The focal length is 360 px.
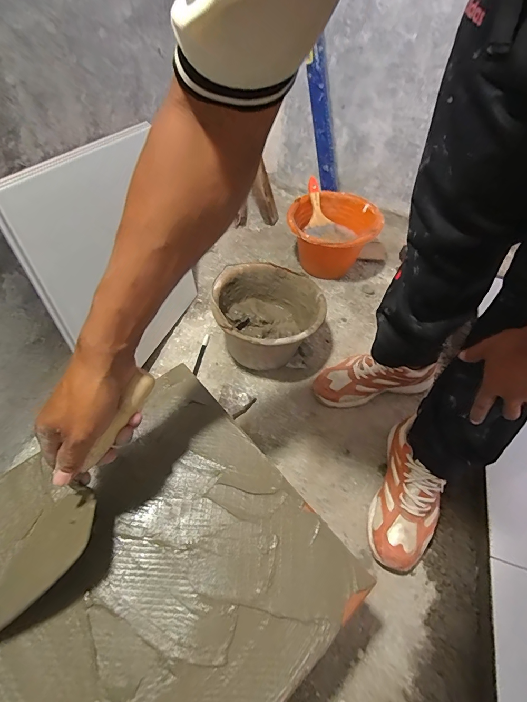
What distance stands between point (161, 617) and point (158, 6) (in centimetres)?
100.3

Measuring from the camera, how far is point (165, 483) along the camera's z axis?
0.480 metres

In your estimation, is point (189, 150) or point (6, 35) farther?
point (6, 35)

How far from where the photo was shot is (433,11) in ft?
3.012

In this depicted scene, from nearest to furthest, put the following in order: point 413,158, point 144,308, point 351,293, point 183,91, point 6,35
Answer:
point 183,91 → point 144,308 → point 6,35 → point 351,293 → point 413,158

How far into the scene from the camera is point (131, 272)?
0.322m

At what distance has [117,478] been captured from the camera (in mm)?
477

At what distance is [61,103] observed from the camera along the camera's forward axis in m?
0.539

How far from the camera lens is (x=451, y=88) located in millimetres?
475

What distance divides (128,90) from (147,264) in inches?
21.79

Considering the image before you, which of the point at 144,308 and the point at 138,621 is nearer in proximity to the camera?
the point at 144,308

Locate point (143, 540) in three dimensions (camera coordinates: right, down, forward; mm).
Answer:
(-146, 230, 440)

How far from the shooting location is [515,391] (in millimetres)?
496

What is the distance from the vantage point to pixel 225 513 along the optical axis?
1.529 ft

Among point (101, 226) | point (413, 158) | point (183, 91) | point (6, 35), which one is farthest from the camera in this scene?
point (413, 158)

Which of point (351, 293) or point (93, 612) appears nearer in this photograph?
point (93, 612)

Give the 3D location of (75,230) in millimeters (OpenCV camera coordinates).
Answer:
(-282, -180, 542)

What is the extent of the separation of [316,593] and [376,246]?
3.444 feet

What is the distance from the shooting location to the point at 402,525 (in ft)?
2.043

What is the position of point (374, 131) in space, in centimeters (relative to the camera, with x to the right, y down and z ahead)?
(35.2, -69.8, 115.0)

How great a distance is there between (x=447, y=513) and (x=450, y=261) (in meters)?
0.477

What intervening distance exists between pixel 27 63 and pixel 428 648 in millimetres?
1027

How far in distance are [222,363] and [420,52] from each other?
3.375ft
